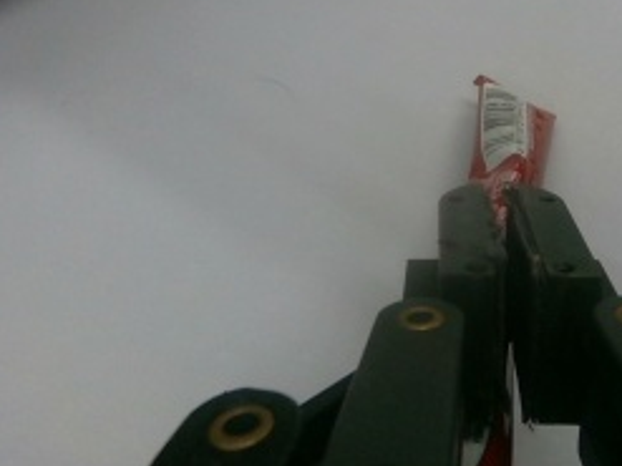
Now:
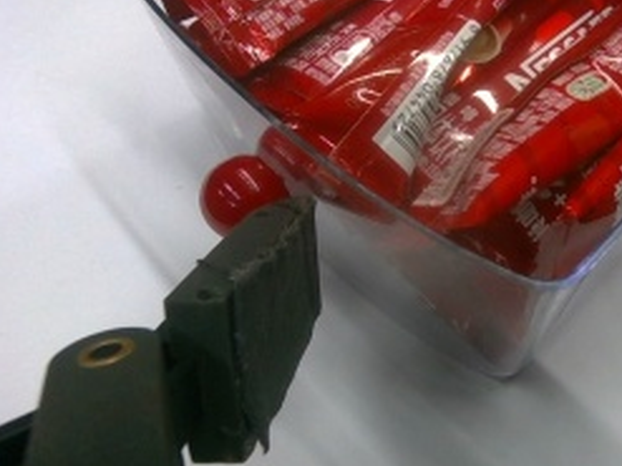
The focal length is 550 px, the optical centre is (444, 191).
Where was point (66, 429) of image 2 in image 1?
on the gripper
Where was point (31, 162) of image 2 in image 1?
out of view
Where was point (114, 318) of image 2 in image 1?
out of view
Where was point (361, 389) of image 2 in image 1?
out of view
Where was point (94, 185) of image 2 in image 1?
out of view
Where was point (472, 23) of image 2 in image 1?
out of view
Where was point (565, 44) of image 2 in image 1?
out of view
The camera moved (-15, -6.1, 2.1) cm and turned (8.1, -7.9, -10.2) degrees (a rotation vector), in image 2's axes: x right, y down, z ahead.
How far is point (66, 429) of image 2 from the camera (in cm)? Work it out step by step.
In image 1: it moves with the camera, so can't triangulate
Estimated depth ≈ 5.1 cm
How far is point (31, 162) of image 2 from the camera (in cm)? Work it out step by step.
In image 1: out of view, so can't triangulate
Estimated depth ≈ 14.4 cm
